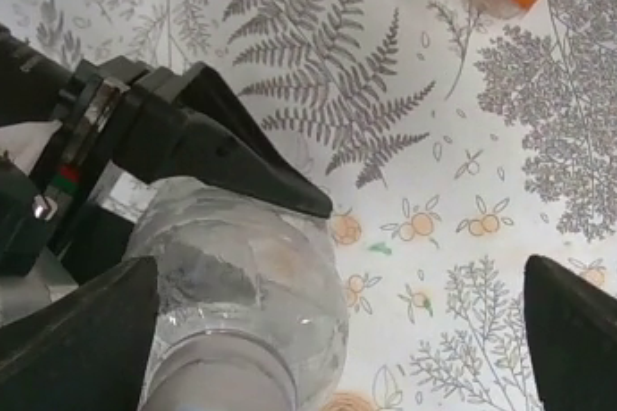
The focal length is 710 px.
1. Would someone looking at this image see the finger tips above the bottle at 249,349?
Yes.
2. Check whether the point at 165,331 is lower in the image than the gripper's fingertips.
Yes.
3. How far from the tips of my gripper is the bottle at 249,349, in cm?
2.5 cm.
